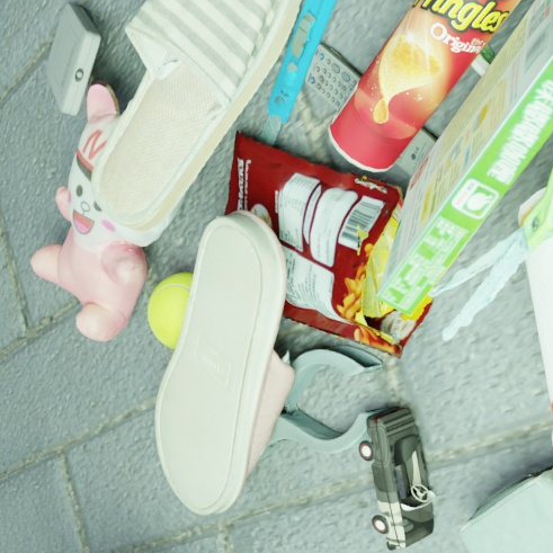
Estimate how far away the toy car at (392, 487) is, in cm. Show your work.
Endpoints: (384, 408), (410, 544)
Physical size ≈ 9.5 cm
Size in the image = sqrt((410 - 384)^2 + (544 - 408)^2) = 138 px
Focal length ≈ 1030 px
Depth = focal length * physical size / size in the image = 1030 * 9.5 / 138 = 70.9 cm
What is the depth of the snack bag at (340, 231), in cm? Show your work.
Endpoints: (236, 135), (399, 355)
Physical size ≈ 19.8 cm
Size in the image = sqrt((399 - 236)^2 + (355 - 135)^2) = 274 px
Depth = focal length * physical size / size in the image = 1030 * 19.8 / 274 = 74.4 cm
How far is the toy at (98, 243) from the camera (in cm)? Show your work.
Endpoints: (96, 82), (109, 340)
Physical size ≈ 22.6 cm
Size in the image = sqrt((109 - 96)^2 + (340 - 82)^2) = 258 px
Depth = focal length * physical size / size in the image = 1030 * 22.6 / 258 = 90.2 cm
